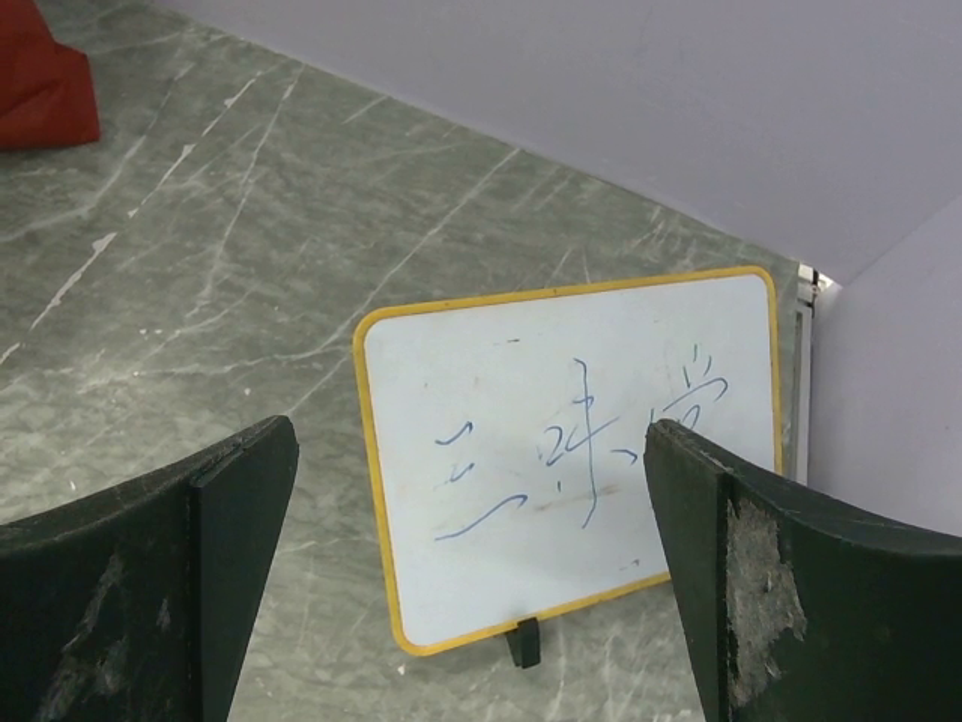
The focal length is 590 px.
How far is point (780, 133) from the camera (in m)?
0.532
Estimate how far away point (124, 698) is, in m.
0.079
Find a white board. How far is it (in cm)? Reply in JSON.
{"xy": [508, 406], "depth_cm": 36.3}
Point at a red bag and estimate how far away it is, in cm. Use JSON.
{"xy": [48, 104], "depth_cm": 47.2}
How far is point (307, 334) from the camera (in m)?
0.472
